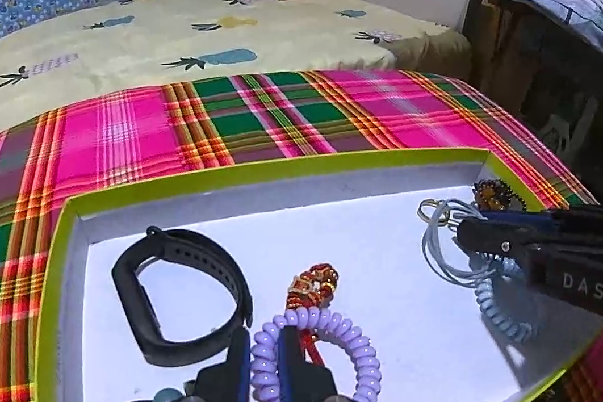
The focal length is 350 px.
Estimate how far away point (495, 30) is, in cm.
59.8
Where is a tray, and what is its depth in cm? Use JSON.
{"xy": [281, 217], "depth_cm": 19.4}
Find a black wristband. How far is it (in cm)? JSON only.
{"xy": [186, 247], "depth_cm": 15.8}
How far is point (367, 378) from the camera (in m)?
0.124
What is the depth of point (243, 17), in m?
0.817
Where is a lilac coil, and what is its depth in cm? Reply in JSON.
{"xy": [331, 327], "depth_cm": 13.9}
